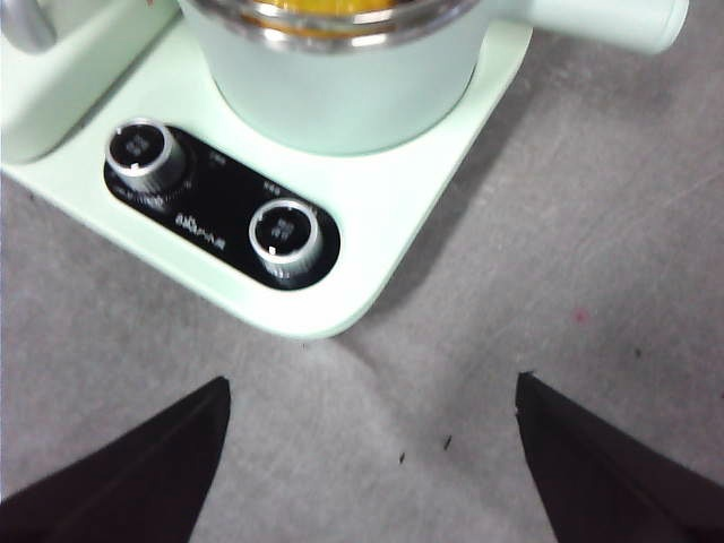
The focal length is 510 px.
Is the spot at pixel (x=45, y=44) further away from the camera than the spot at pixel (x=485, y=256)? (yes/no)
no

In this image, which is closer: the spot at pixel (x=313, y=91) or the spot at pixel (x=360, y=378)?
the spot at pixel (x=313, y=91)

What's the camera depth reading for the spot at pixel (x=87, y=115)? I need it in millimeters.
279mm

